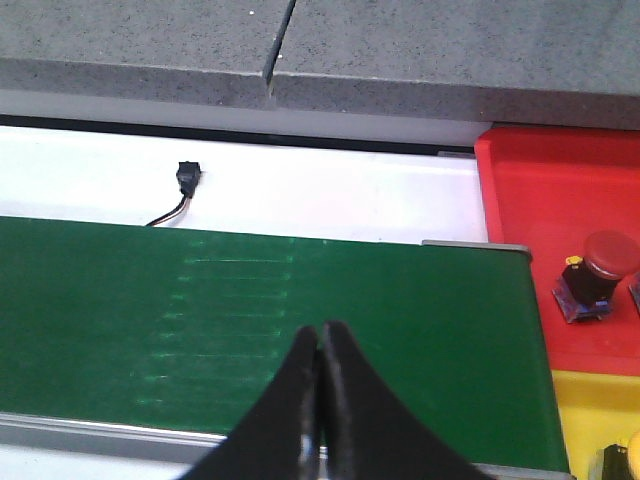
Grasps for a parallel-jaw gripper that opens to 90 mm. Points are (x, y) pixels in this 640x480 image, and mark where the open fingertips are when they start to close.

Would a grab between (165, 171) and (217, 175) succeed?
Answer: Yes

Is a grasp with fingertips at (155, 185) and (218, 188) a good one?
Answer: No

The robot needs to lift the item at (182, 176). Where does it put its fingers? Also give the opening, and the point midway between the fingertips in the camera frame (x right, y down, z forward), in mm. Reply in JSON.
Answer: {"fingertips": [[173, 176], [205, 180]], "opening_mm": 34, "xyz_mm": [-130, -51, 503]}

